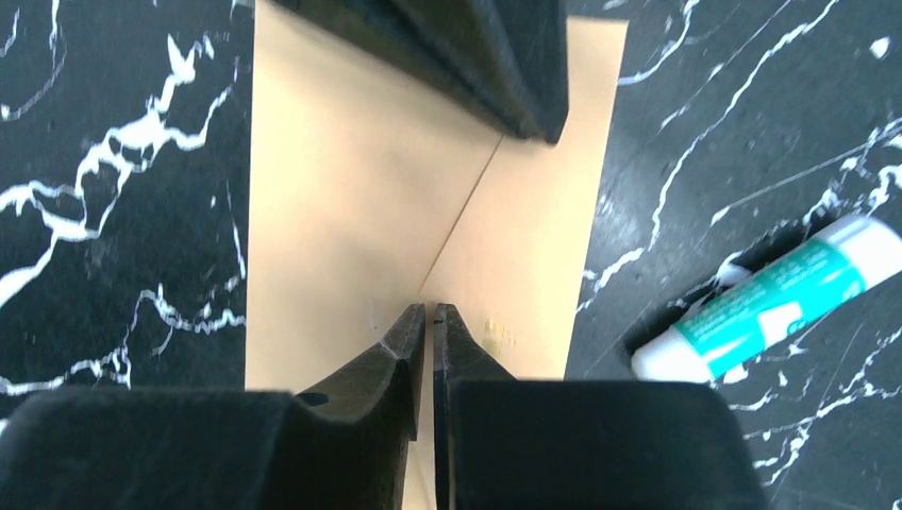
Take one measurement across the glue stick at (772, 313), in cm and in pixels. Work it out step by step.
Physical span: about 1.8 cm
Edges: (751, 278), (786, 336)
Apparent span = sqrt((786 - 751)^2 + (336 - 278)^2) = 68 px
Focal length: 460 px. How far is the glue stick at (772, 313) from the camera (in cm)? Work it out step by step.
Distance from the camera = focal length * physical span / apparent span = 460 * 1.8 / 68 = 12.2 cm
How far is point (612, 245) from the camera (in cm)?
14.6
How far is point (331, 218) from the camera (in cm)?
14.9
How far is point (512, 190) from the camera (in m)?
0.142
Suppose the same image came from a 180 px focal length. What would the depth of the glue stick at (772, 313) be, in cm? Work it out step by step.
Distance from the camera = focal length * physical span / apparent span = 180 * 1.8 / 68 = 4.8 cm
